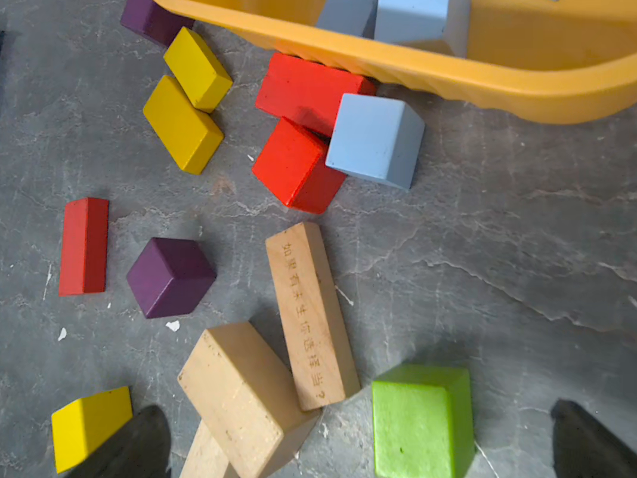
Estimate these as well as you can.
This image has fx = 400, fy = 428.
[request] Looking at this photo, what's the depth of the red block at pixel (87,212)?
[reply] About 10.6 inches
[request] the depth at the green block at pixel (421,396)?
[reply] About 5.4 inches
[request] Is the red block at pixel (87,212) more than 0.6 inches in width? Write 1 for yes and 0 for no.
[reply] 1
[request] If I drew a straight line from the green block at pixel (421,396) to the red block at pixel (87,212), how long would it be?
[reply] About 9.8 inches
